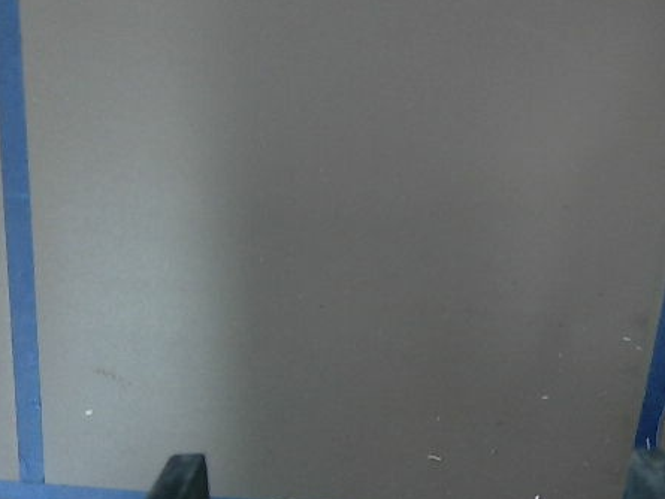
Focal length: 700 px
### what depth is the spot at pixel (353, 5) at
about 234 millimeters

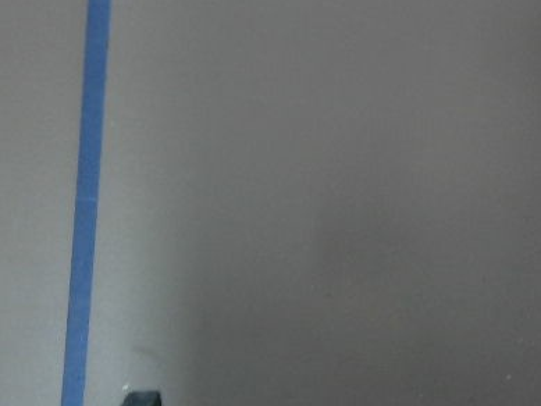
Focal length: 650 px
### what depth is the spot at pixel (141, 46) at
about 288 millimeters

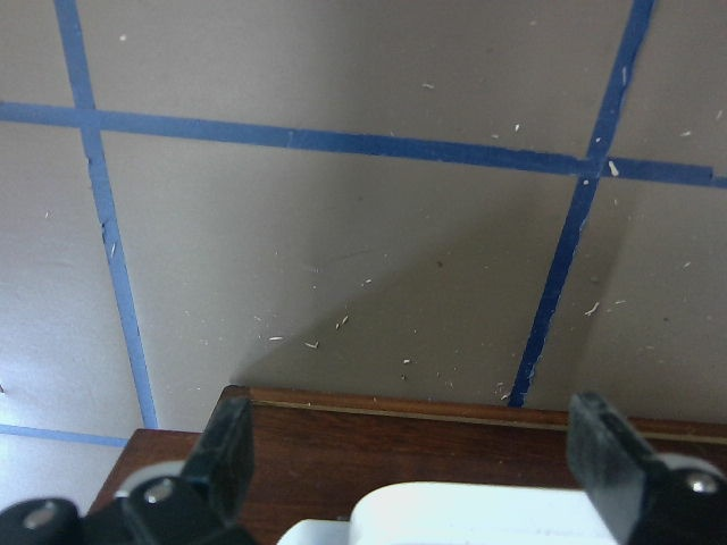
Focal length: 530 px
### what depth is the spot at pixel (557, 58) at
about 221 millimeters

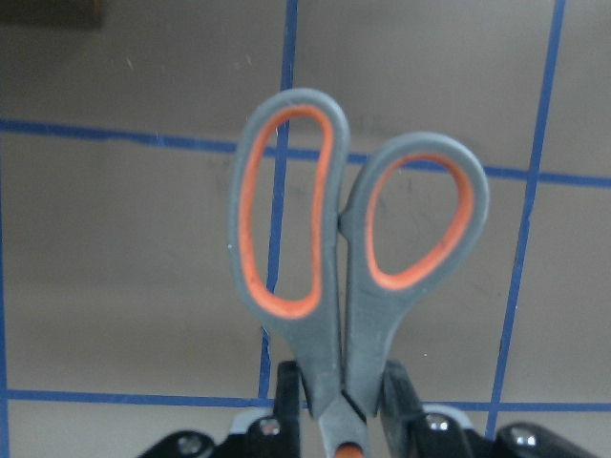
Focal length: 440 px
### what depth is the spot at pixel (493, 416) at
about 457 millimeters

